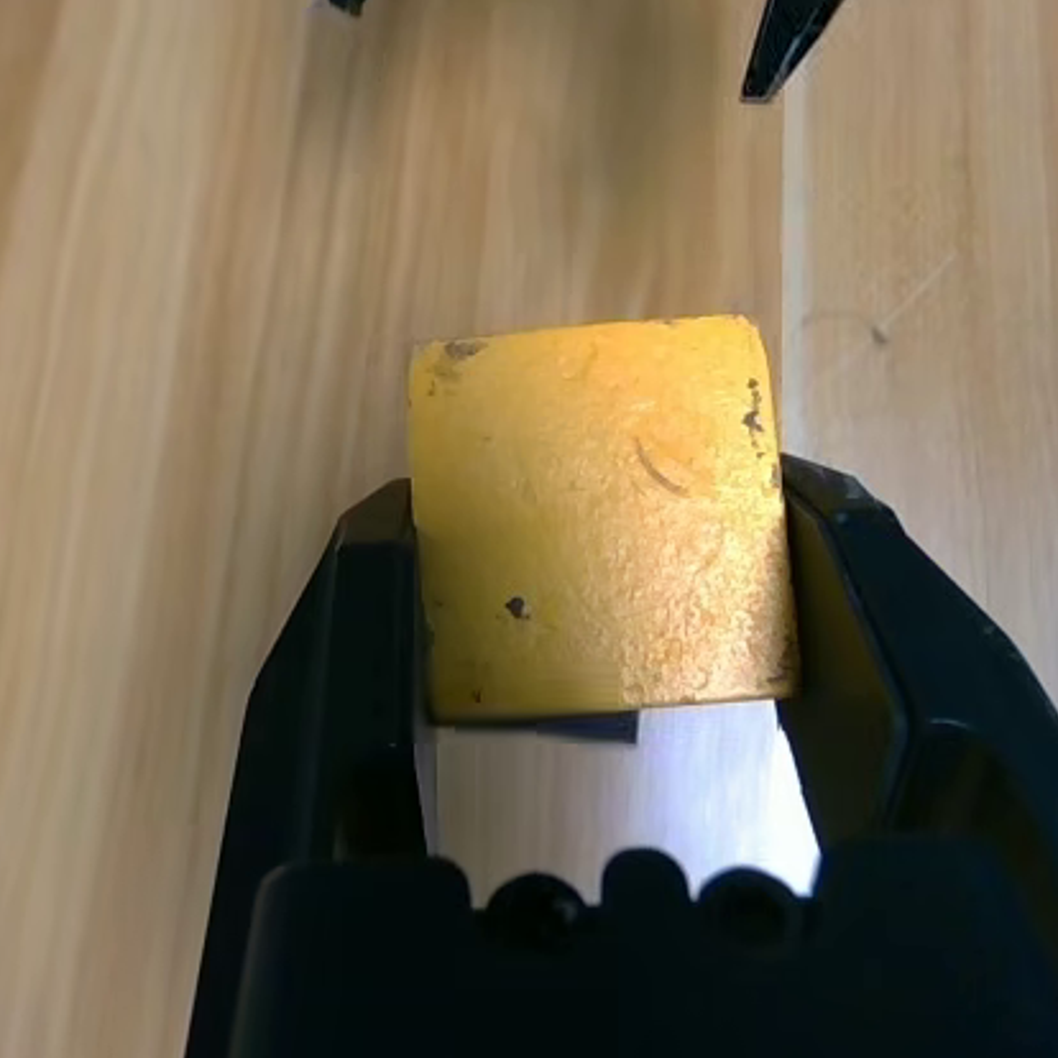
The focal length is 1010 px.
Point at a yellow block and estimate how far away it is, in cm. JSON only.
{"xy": [594, 463], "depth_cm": 10.9}
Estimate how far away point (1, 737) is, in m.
0.25
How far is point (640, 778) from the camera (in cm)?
23.9
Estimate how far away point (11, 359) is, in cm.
27.7
